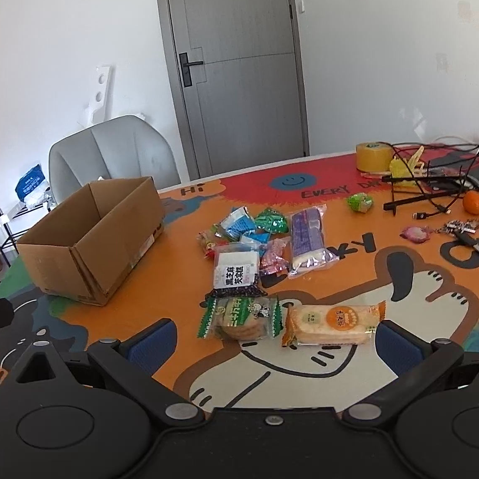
[request] If the picture were reflected across its vertical centre line, is the small green packet at pixel <238, 318> then to the right or left of the yellow tape roll at pixel <373, 156>?
[reply] right
[request] Should the photographer's focus distance for the small green packet at pixel <238, 318> be set farther or nearer compared with that for the yellow tape roll at pixel <373, 156>?
[reply] nearer
[request] Suppose a sound pulse were emitted from the camera. Which would it hit sooner, the small green packet at pixel <238, 318> or the yellow tape roll at pixel <373, 156>?
[reply] the small green packet
